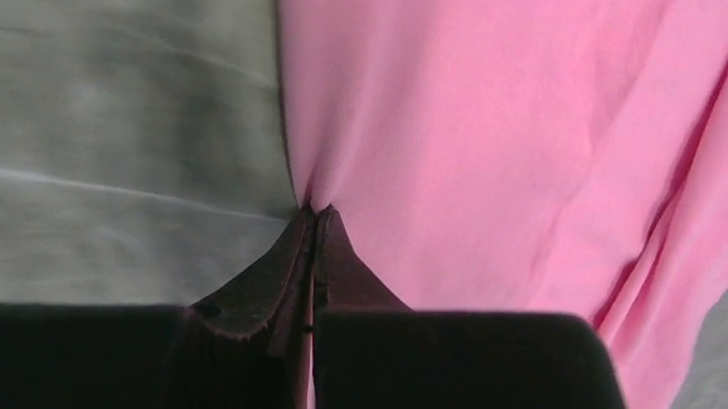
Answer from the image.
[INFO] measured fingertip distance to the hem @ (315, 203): 0.6 centimetres
